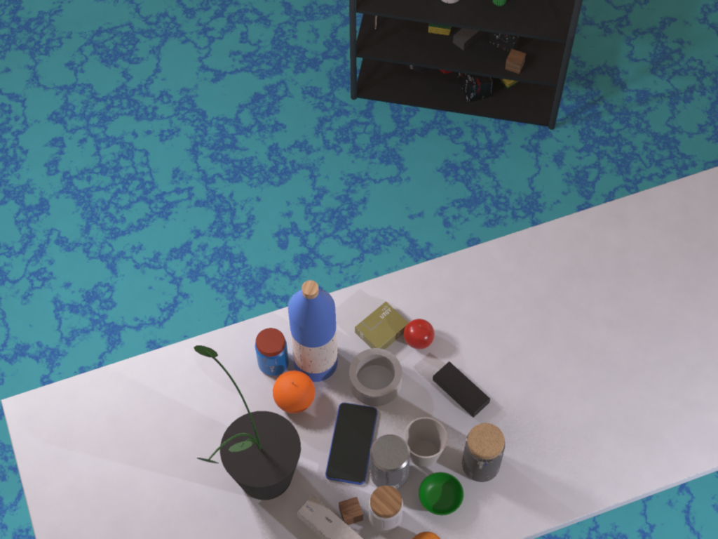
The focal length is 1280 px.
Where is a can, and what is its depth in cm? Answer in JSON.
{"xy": [390, 461], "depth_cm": 234.2}
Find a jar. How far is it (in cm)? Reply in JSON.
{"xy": [483, 452], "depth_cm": 232.9}
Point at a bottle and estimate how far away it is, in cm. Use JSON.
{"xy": [313, 332], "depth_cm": 235.1}
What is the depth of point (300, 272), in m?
3.475
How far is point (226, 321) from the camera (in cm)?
340.3
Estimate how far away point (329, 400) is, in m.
2.522
